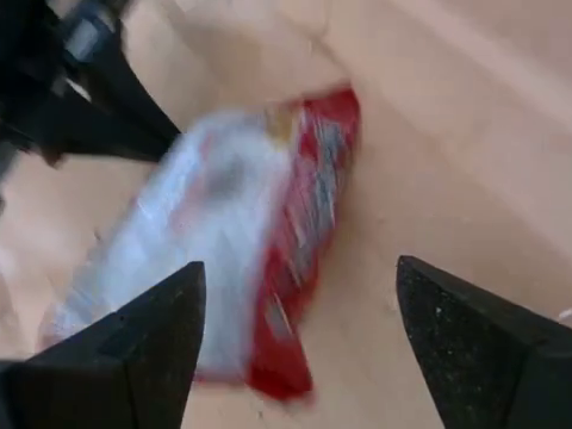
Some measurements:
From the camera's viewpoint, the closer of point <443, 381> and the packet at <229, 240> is point <443, 381>.
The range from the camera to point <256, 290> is 14 centimetres.
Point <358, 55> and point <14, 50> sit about 16 centimetres from each other.
